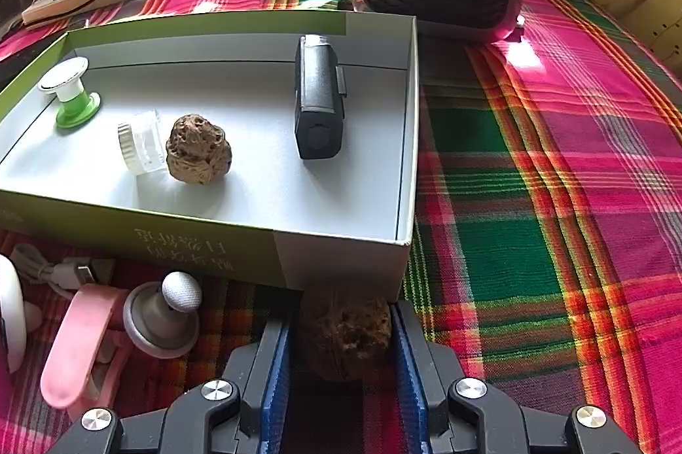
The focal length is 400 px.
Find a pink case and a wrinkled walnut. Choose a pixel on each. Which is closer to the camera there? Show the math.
Pink case: pixel (76, 343), depth ≈ 10.0 cm
Wrinkled walnut: pixel (199, 151), depth ≈ 14.9 cm
Compare the depths: 10.0 < 14.9
Answer: pink case
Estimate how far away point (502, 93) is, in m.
0.211
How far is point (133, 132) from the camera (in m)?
0.153
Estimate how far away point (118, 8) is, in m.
0.338
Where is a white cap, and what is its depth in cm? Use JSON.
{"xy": [142, 143], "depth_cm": 15.4}
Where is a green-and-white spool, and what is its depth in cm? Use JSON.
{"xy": [70, 94], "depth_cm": 19.0}
